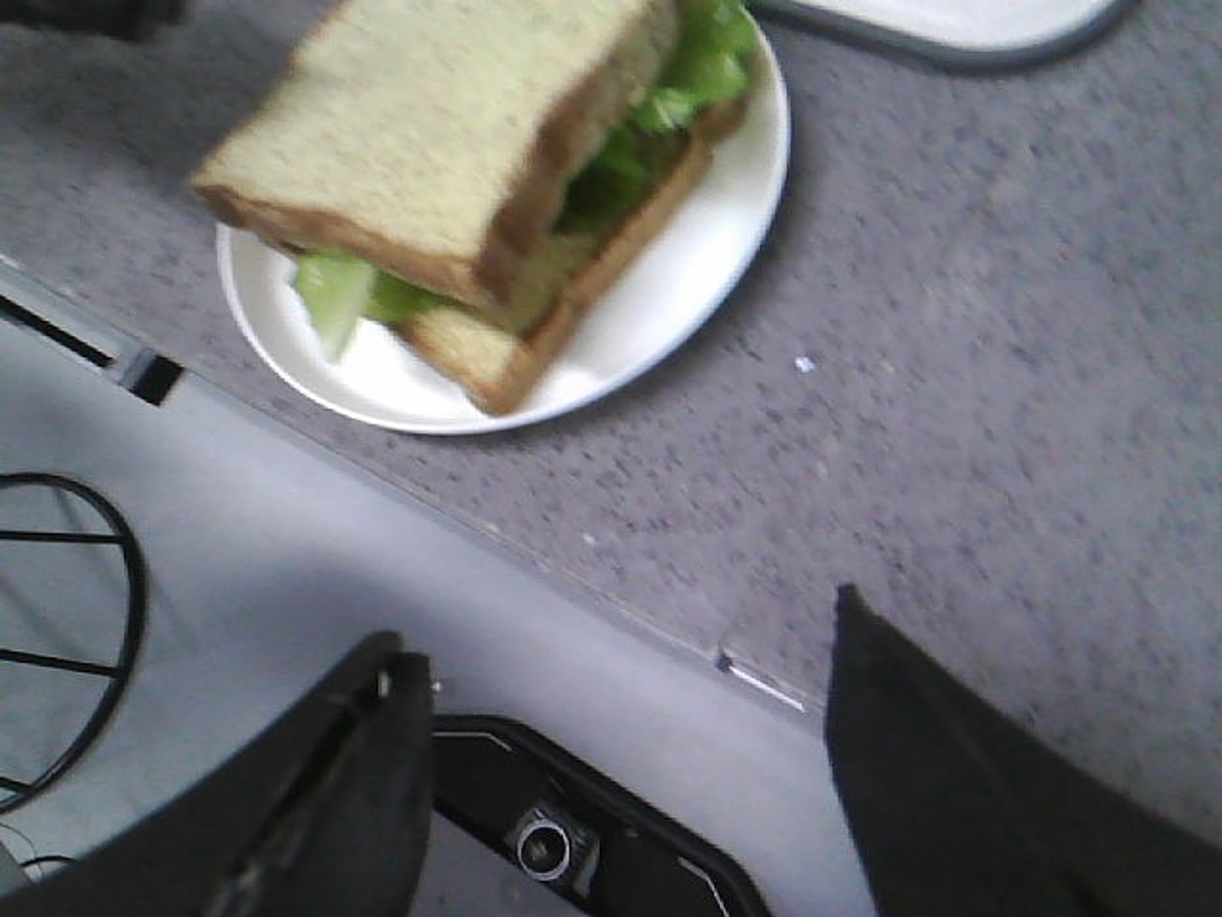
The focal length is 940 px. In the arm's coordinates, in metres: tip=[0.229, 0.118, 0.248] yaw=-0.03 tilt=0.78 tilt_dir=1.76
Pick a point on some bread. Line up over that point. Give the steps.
Bread: pixel (468, 161)
Spot straight below the gripper: (744, 766)
Gap right in the picture ≈ -0.049 m
Gap up in the picture ≈ 0.138 m
Picture right, in the arm's axes = (cos(yaw), sin(yaw)) = (cos(-0.03), sin(-0.03)) = (1.000, -0.030)
Picture up, in the arm's axes = (-sin(yaw), cos(yaw)) = (0.030, 1.000)
Move = gap right × picture right + gap up × picture up = -0.049 × (1.000, -0.030) + 0.138 × (0.030, 1.000) = (-0.045, 0.139) m
Target = tip + move = (0.229, 0.118) + (-0.045, 0.139) = (0.184, 0.257) m
Distance to move = √((-0.045)² + 0.139²) = 0.146 m
Lined up before moving (within 0.02 m)? 0.146 ≥ 0.02, so no
